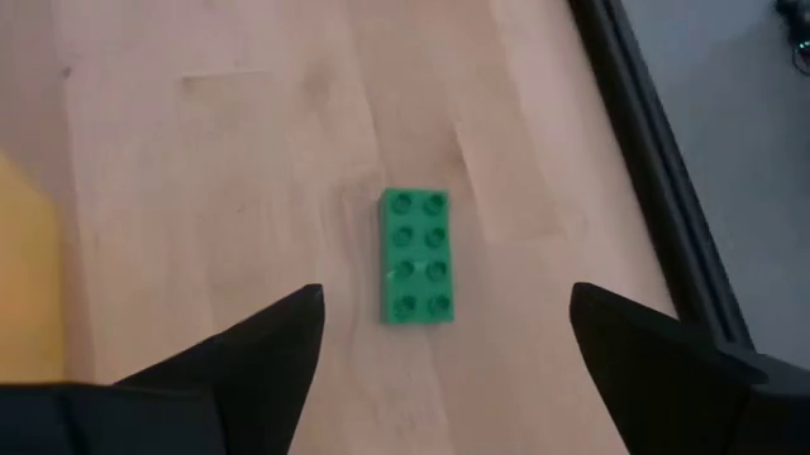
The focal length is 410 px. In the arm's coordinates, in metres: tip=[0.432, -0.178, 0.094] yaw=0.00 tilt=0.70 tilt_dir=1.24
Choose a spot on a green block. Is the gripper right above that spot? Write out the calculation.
Green block: pixel (414, 209)
Going straight down, the gripper lands at: (391, 318)
Gap right in the image ≈ 0.009 m
Gap up in the image ≈ 0.049 m
Image right, in the arm's axes = (cos(yaw), sin(yaw)) = (cos(0.00), sin(0.00)) = (1.000, 0.000)
Image up, in the arm's axes = (-sin(yaw), cos(yaw)) = (0.000, 1.000)
Move = gap right × image right + gap up × image up = 0.009 × (1.000, 0.000) + 0.049 × (0.000, 1.000) = (0.009, 0.049) m
Goal = tip + move = (0.432, -0.178) + (0.009, 0.049) = (0.441, -0.129) m
Length of the move = √(0.009² + 0.049²) = 0.050 m
Lined up (within 0.02 m)? 0.050 ≥ 0.02, so no
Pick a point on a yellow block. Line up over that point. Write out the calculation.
Yellow block: pixel (34, 370)
Going straight down, the gripper lands at: (391, 318)
Gap right in the image ≈ -0.126 m
Gap up in the image ≈ -0.020 m
Image right, in the arm's axes = (cos(yaw), sin(yaw)) = (cos(0.00), sin(0.00)) = (1.000, 0.000)
Image up, in the arm's axes = (-sin(yaw), cos(yaw)) = (0.000, 1.000)
Move = gap right × image right + gap up × image up = -0.126 × (1.000, 0.000) + (-0.020) × (0.000, 1.000) = (-0.126, -0.020) m
Goal = tip + move = (0.432, -0.178) + (-0.126, -0.020) = (0.306, -0.198) m
Length of the move = √((-0.126)² + (-0.020)²) = 0.128 m
Lined up already (within 0.02 m)? 0.128 ≥ 0.02, so no
